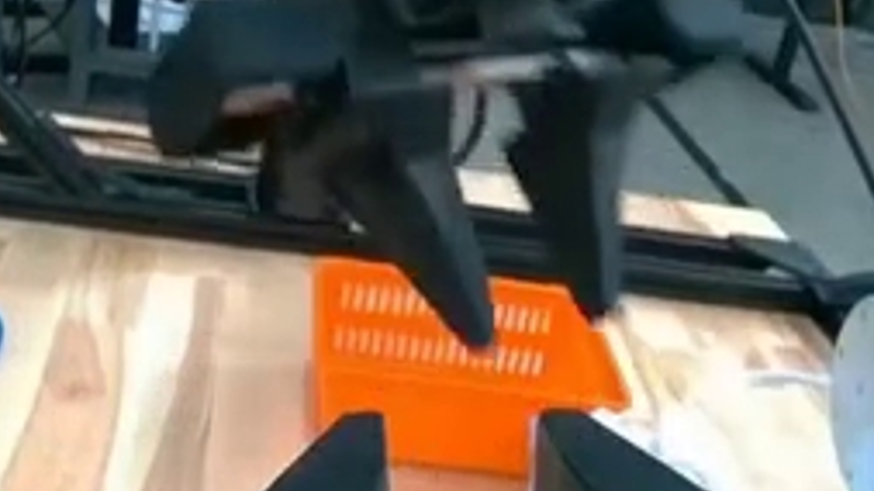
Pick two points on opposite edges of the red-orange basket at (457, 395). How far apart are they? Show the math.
Actual size ≈ 16.4 cm
Edge pixels: (315, 353), (627, 392)
Apparent size = √((627 - 315)² + (392 - 353)²) = 314 px
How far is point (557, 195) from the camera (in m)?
0.353
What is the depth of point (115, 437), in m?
0.530
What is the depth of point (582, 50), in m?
0.339
